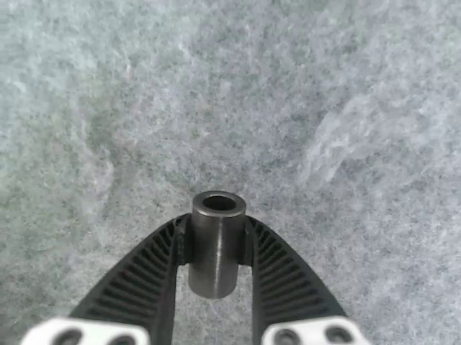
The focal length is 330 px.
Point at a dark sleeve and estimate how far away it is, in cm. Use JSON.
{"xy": [217, 251], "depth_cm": 11.2}
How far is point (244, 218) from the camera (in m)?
0.115
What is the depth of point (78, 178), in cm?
13.8
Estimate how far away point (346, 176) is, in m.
0.132
